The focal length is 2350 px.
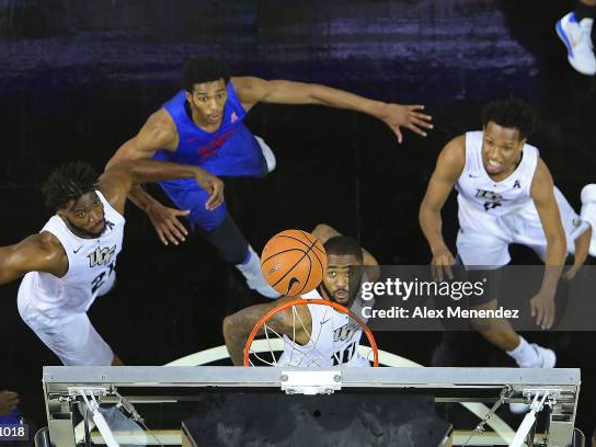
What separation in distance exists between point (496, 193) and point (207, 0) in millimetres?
2180

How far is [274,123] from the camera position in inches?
571

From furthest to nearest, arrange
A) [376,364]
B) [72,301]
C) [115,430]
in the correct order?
[72,301], [376,364], [115,430]

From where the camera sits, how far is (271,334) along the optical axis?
1323 centimetres

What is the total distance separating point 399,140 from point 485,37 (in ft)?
2.78

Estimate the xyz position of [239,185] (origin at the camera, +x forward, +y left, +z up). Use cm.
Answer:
(1441, 36, 23)

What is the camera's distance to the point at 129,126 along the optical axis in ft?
47.5

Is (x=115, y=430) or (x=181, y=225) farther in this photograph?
(x=181, y=225)

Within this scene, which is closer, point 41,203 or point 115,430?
point 115,430

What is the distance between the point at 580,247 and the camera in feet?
47.0

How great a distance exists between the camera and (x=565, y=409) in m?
8.63

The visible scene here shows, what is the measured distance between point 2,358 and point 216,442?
6.11 metres

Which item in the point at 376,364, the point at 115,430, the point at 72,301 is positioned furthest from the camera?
the point at 72,301

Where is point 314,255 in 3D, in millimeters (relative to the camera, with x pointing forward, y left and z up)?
(12555, -91, -173)

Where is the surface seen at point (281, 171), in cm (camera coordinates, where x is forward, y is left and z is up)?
(1446, 10, 32)

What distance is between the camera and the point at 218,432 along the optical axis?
8.23 m

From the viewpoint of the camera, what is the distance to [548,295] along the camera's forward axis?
14210mm

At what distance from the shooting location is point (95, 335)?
14097mm

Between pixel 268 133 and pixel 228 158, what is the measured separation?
1.00ft

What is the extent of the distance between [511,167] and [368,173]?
0.90m

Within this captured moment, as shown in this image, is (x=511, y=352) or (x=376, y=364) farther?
(x=511, y=352)

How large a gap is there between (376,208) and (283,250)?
1965 millimetres

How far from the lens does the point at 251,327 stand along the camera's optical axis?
1405cm
